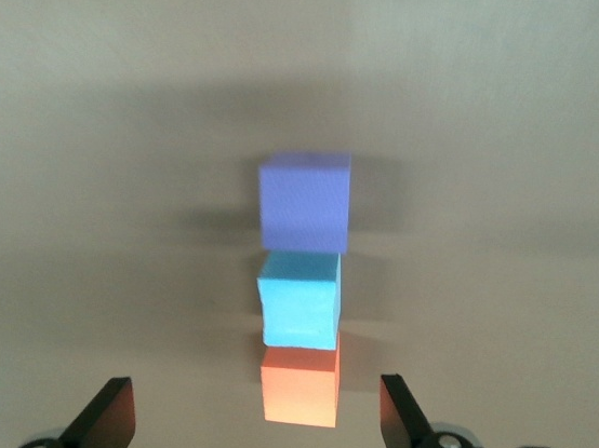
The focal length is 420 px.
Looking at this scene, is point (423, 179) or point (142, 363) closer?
point (423, 179)

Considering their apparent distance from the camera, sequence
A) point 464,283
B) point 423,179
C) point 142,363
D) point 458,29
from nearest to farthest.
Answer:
point 458,29 → point 423,179 → point 464,283 → point 142,363

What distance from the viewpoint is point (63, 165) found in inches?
14.05

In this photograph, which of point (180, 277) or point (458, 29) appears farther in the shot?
point (180, 277)

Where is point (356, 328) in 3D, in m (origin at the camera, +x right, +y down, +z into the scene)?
(0.051, 0.095, 0.378)

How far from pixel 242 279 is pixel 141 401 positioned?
20.8 cm

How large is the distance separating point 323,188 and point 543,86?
0.535ft

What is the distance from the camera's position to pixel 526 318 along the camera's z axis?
350mm

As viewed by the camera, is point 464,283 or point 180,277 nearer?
point 464,283

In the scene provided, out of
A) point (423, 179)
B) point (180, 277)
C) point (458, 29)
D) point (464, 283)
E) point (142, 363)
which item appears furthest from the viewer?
point (142, 363)

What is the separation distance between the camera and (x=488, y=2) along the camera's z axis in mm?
270

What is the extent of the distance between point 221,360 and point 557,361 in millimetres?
304

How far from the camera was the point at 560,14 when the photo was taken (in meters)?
0.27

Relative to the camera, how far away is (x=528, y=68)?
0.28 meters

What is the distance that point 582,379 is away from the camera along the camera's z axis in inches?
14.33

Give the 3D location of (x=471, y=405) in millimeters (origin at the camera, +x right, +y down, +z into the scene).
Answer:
(161, 170, 391)

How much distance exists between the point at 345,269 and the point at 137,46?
0.24 m

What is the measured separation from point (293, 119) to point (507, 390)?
30.6 centimetres

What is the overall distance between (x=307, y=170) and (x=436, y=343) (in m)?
0.21

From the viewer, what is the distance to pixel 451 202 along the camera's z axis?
32.2 cm

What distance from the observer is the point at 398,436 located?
12.5 centimetres

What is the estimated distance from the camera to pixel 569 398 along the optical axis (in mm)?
373

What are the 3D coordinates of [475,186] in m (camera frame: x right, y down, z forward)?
(0.130, -0.028, 0.315)
